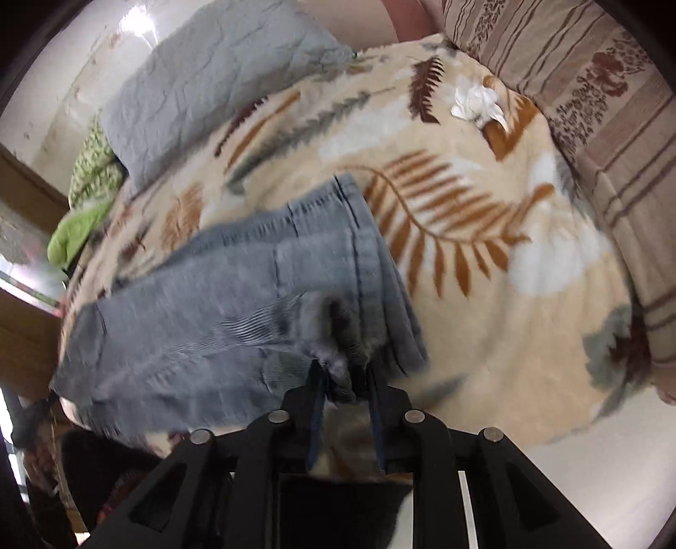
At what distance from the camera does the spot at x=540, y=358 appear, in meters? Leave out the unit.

0.120

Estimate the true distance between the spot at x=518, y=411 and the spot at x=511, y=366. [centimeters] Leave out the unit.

2.8

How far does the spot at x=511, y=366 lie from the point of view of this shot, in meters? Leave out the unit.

0.127

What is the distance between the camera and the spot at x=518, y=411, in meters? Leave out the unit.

0.118

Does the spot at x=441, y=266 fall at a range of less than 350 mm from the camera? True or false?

True

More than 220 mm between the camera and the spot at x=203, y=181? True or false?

True

